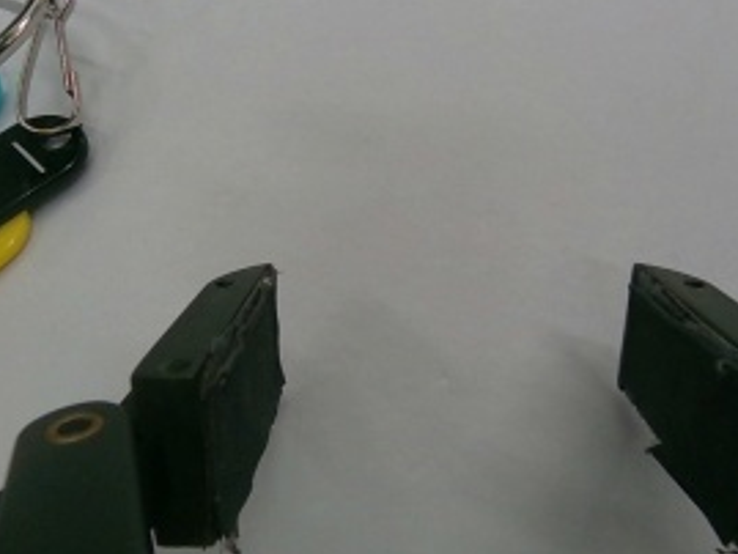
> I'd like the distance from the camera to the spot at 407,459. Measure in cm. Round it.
Roughly 11 centimetres from the viewpoint.
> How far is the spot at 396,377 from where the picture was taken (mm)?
The camera is 114 millimetres from the spot at 396,377.
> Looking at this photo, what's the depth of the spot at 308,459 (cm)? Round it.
Somewhere near 11 centimetres.
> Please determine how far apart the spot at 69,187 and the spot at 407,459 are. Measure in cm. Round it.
~10 centimetres
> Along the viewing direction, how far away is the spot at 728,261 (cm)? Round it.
Maybe 12 centimetres.
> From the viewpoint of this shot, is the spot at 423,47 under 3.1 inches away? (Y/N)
N
